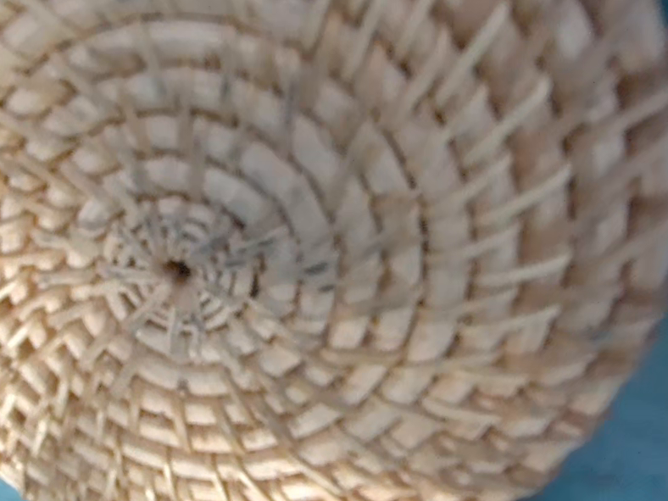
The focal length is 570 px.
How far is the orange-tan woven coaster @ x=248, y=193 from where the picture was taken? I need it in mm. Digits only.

69

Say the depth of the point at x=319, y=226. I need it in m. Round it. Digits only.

0.07

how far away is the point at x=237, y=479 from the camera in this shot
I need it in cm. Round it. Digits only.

8

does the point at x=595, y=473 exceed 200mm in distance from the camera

No

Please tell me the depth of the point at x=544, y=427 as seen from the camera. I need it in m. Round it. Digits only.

0.08

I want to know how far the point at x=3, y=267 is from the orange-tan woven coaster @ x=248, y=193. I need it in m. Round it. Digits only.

0.04

